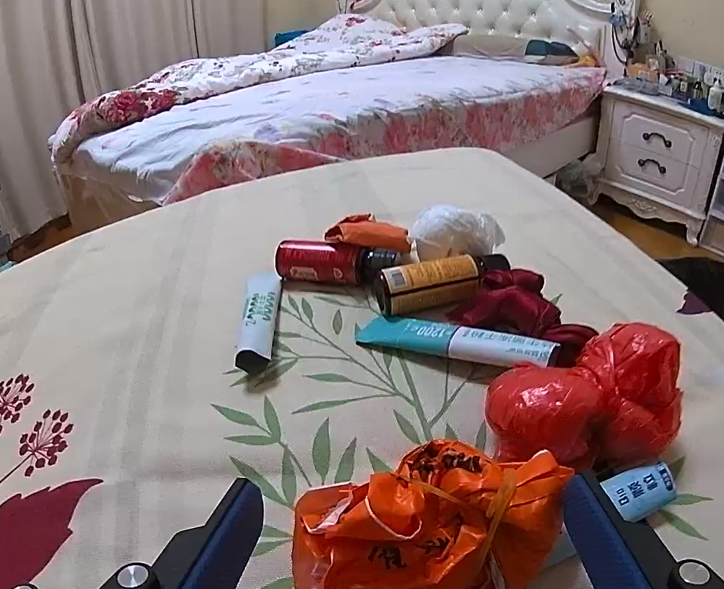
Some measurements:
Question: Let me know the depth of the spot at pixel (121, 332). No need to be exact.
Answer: 25 centimetres

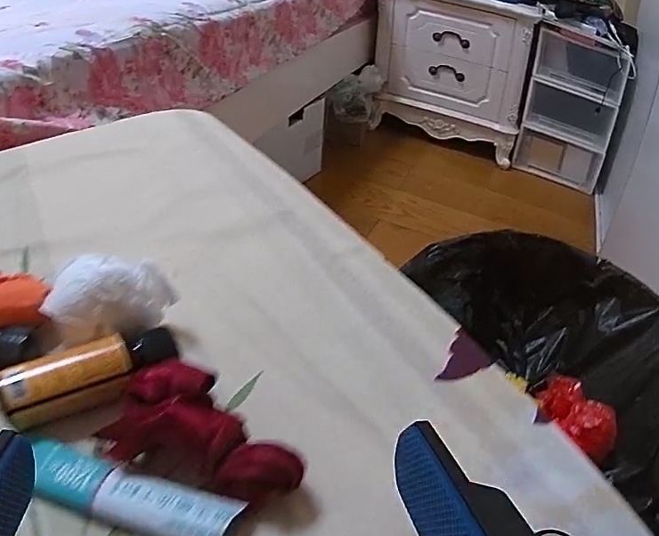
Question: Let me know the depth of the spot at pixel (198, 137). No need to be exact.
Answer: 38 centimetres

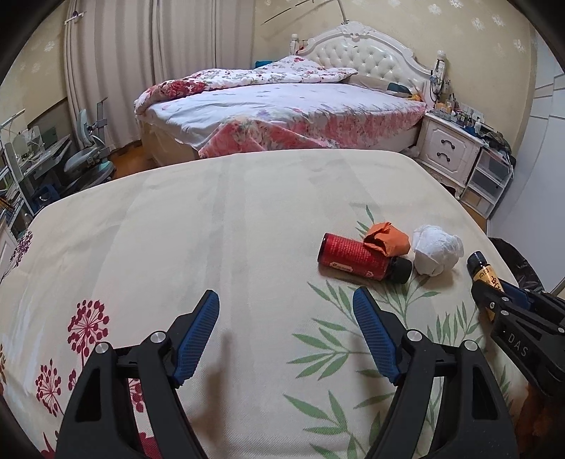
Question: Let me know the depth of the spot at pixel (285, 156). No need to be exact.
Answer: 29 centimetres

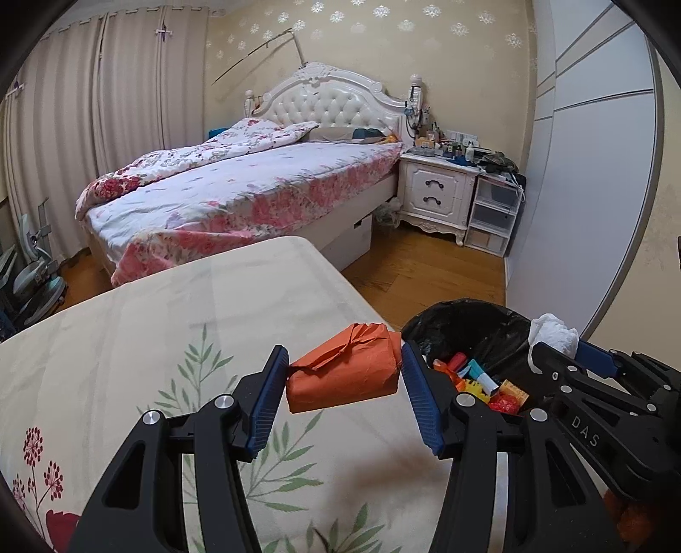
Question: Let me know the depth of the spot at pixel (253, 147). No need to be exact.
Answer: 139 centimetres

